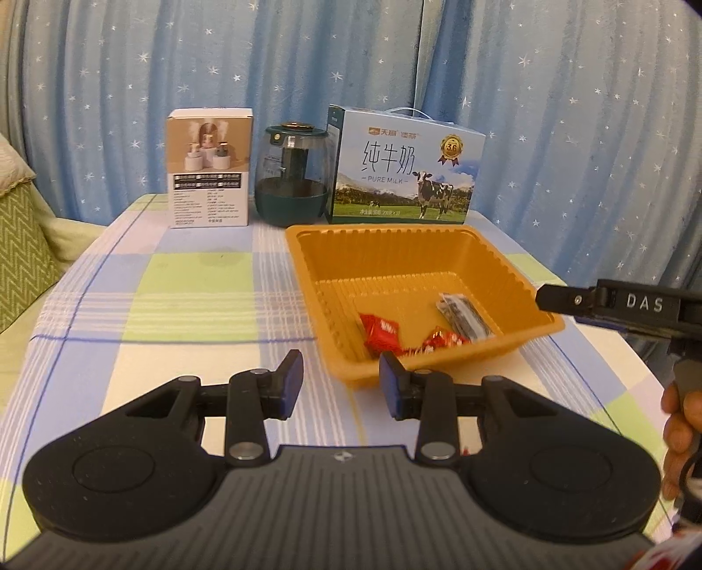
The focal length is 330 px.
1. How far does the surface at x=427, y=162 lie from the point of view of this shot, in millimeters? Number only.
537
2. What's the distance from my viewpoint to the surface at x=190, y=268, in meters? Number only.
0.400
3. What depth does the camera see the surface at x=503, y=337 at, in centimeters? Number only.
27.4
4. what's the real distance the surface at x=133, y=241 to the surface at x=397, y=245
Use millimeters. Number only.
398
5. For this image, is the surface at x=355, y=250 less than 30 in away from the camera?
Yes
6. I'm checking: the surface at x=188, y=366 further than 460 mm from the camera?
No
